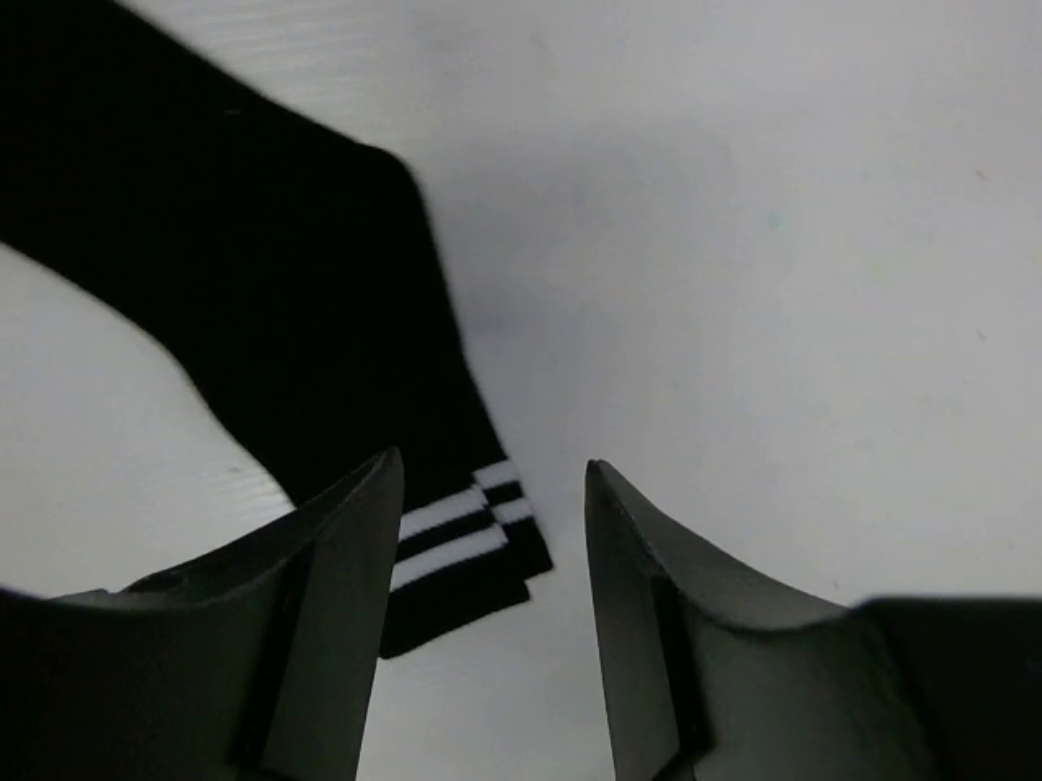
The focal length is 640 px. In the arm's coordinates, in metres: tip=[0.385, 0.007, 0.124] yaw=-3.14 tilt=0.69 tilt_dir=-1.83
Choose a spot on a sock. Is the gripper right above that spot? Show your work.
Sock: at (262, 239)
Where the gripper would land: (449, 383)
Error right in the picture ≈ -0.065 m
Error up in the picture ≈ 0.054 m
Picture right, in the arm's axes = (cos(yaw), sin(yaw)) = (cos(-3.14), sin(-3.14)) = (-1.000, -0.002)
Picture up, in the arm's axes = (-sin(yaw), cos(yaw)) = (0.002, -1.000)
Move = error right × picture right + error up × picture up = -0.065 × (-1.000, -0.002) + 0.054 × (0.002, -1.000) = (0.065, -0.054) m
Target = tip + move = (0.385, 0.007) + (0.065, -0.054) = (0.450, -0.047) m
Length of the move = √(0.065² + (-0.054)²) = 0.085 m
Lined up (within 0.02 m)? 0.085 ≥ 0.02, so no
